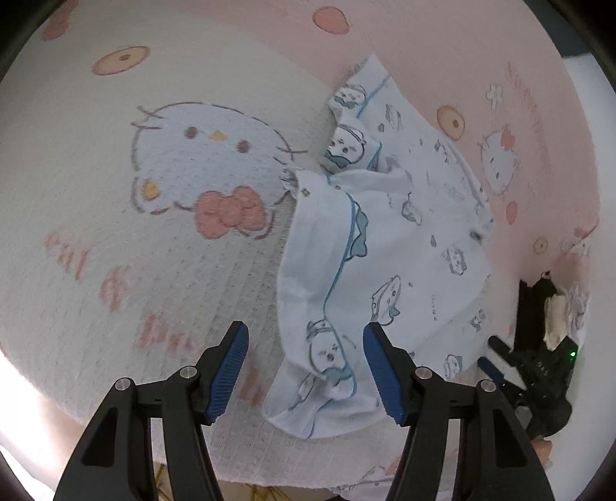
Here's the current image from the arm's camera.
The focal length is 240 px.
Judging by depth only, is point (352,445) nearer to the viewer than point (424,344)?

yes

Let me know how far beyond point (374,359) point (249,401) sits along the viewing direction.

1.1 inches

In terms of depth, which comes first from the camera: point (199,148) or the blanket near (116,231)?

the blanket near (116,231)

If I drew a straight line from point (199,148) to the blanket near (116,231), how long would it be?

3.0 inches

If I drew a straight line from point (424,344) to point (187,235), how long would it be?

8.8 inches

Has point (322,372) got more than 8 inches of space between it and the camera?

no

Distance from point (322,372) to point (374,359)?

1.6 inches

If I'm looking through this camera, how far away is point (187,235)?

4.9 inches

